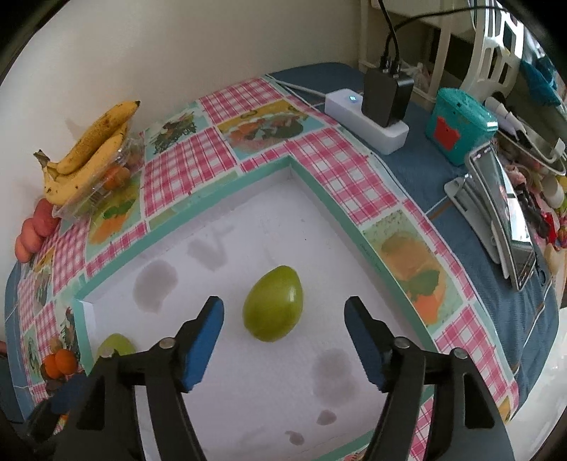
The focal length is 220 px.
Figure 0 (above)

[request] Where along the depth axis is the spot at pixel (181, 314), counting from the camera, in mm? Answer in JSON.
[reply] {"result_mm": 171}
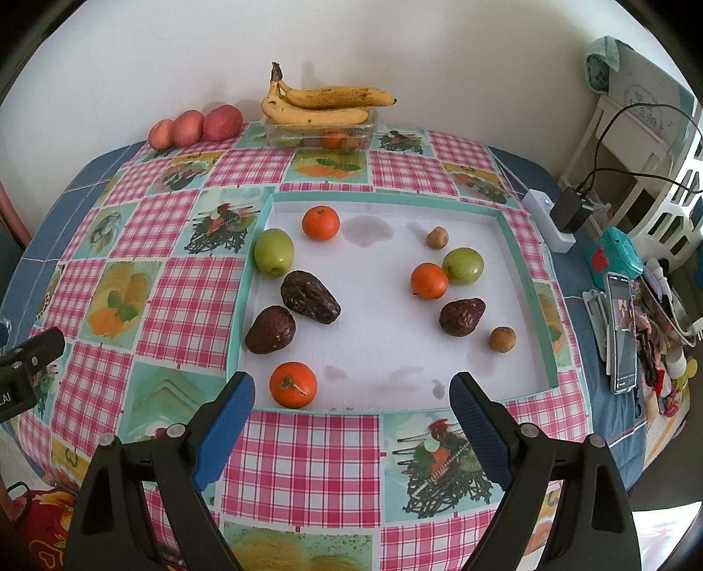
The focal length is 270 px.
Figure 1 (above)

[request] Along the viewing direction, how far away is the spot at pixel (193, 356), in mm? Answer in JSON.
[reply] {"result_mm": 217}
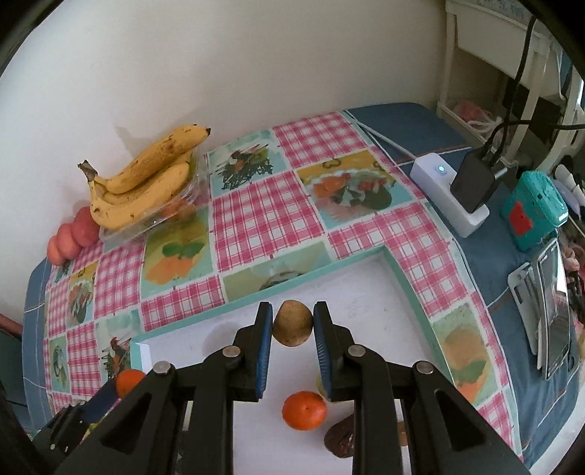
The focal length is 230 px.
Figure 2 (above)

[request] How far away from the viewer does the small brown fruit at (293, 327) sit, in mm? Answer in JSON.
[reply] {"result_mm": 113}
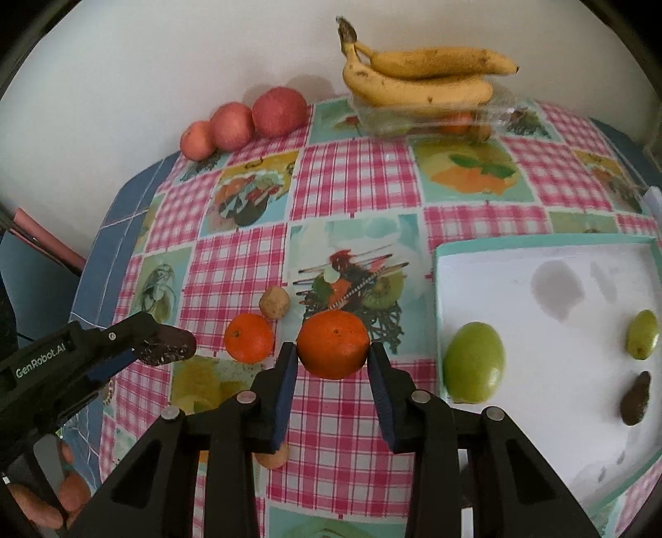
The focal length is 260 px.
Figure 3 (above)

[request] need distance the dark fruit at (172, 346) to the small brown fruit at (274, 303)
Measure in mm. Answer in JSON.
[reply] {"result_mm": 83}
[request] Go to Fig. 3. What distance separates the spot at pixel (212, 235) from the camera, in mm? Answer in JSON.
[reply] {"result_mm": 265}
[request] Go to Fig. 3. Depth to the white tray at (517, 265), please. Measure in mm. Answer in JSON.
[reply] {"result_mm": 162}
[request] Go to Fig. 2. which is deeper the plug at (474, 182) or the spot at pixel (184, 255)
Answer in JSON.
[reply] {"result": "spot at pixel (184, 255)"}
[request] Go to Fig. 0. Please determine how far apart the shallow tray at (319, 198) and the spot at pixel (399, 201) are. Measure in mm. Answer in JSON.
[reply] {"result_mm": 88}
